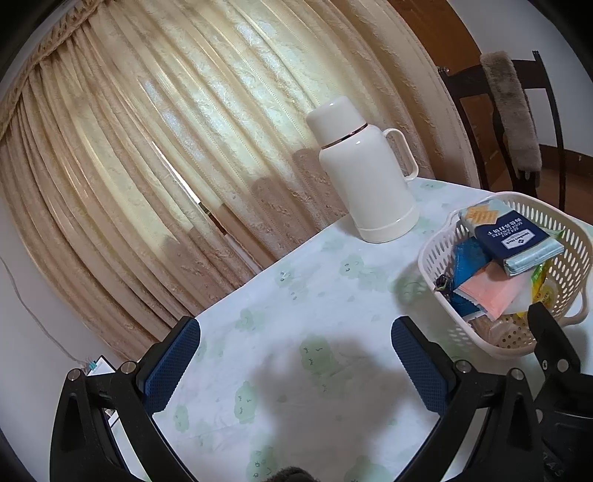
(1) Is it more than 10cm from the camera to the blue packet at (x=471, y=260)?
Solution: yes
(2) Depth difference? the point at (x=116, y=164) vs. the white flask at (x=367, y=174).
Solution: 36.5cm behind.
(3) Can you tell if the point at (x=437, y=175) is closer to the camera than the curtain at (x=148, y=148)?
Solution: no
(4) Camera-to-white slotted basket at (x=437, y=252) range?
Solution: 20.5cm from the camera.
(5) Find the depth of the pink packet at (x=489, y=289).
Solution: Estimated at 11.6cm.
(6) How far into the scene is the point at (x=428, y=325), counting from the camera?
Solution: Close to 20.8cm.
(7) Estimate depth: the point at (x=334, y=79).
Solution: 74.6cm or so.
(8) I need to know if the point at (x=248, y=426) is closer than 40cm to the camera.
Solution: yes
